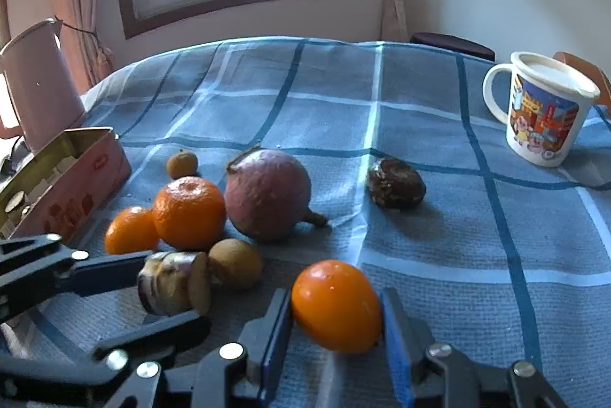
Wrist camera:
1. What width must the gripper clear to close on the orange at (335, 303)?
around 31 millimeters
